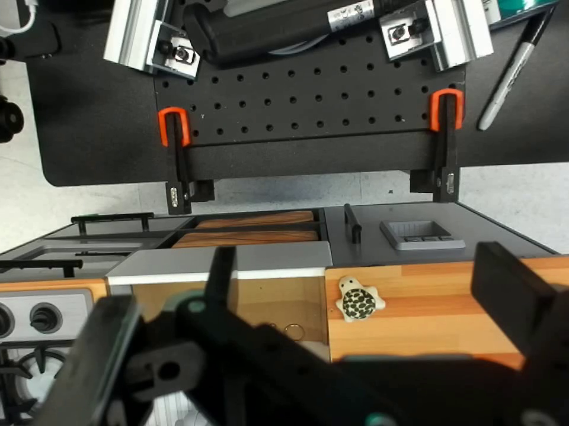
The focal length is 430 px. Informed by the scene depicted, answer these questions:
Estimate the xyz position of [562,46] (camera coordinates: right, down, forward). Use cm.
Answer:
(27.2, -16.4, 42.7)

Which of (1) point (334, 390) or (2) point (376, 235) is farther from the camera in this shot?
(2) point (376, 235)

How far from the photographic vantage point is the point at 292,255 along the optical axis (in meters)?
0.738

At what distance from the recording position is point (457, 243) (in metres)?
0.718

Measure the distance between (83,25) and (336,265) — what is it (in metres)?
0.448

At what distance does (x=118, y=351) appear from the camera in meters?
0.095

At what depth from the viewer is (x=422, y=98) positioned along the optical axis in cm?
43.3

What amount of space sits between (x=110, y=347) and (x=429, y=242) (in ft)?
2.311

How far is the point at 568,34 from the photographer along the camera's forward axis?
42.4 centimetres

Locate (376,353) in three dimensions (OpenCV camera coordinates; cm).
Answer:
(13.4, 20.5, 63.3)

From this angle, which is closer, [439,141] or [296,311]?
[439,141]

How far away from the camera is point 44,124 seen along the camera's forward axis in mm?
489

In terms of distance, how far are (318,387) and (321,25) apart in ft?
1.277

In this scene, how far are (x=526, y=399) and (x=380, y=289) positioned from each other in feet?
1.844

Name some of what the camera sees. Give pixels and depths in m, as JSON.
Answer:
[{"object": "black table", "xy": [112, 148], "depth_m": 0.483}]

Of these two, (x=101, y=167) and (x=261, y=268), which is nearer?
(x=101, y=167)

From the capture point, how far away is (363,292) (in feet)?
1.994

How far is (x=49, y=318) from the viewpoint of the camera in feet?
2.192
